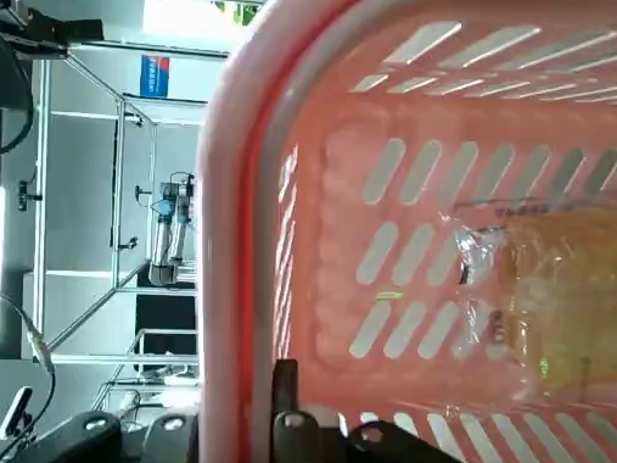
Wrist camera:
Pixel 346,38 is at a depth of 0.073 meters.
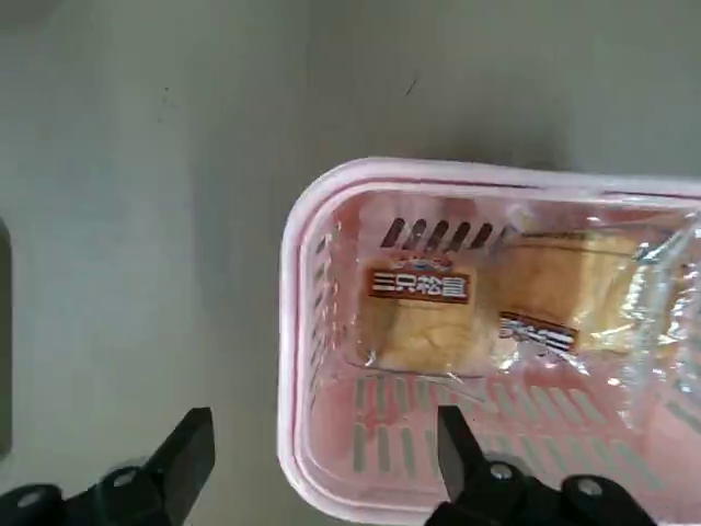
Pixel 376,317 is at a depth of 0.277 meters.
